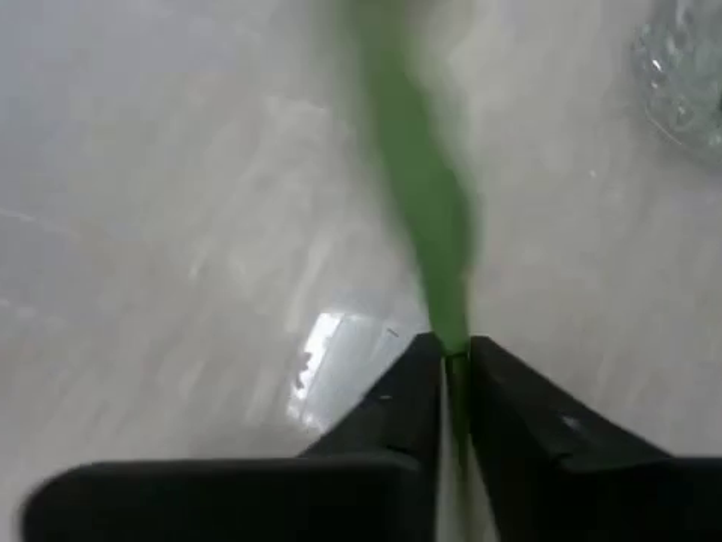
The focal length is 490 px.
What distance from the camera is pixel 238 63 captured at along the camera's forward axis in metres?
0.153

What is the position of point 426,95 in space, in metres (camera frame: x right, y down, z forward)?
(0.020, -0.052, 0.144)

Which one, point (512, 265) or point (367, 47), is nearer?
point (512, 265)

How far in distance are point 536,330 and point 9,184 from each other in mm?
154

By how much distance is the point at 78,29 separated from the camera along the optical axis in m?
0.162

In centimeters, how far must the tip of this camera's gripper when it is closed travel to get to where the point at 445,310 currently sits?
2.1

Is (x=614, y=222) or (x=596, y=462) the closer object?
(x=596, y=462)

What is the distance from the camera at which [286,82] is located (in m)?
0.150

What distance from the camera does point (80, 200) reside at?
14.6 centimetres

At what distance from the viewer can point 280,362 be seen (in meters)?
0.128

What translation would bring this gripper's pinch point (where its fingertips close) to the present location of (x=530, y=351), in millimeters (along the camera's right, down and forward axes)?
(22, 1, 13)

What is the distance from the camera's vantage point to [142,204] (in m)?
0.144

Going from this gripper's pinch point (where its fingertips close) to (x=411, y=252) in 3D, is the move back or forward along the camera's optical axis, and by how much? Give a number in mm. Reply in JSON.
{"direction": "forward", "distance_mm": 24}

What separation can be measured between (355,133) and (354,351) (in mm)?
63

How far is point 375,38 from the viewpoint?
15.0 centimetres

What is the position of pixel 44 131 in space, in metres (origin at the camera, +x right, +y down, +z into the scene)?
(-0.093, -0.041, 0.154)

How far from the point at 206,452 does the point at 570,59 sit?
150 mm

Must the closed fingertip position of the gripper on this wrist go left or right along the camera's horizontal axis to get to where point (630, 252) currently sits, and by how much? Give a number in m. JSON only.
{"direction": "right", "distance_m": 0.052}

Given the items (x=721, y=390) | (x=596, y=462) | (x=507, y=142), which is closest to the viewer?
(x=596, y=462)

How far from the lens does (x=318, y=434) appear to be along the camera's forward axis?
122mm

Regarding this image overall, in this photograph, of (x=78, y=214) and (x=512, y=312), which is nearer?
(x=512, y=312)

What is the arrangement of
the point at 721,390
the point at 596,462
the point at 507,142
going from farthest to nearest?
the point at 507,142 → the point at 721,390 → the point at 596,462

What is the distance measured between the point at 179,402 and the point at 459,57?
125mm

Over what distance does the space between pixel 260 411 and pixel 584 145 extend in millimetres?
114

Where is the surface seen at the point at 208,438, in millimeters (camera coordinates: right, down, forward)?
(-38, 42, 125)

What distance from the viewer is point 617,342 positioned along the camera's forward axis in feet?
0.390

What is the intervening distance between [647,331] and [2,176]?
18.5 centimetres
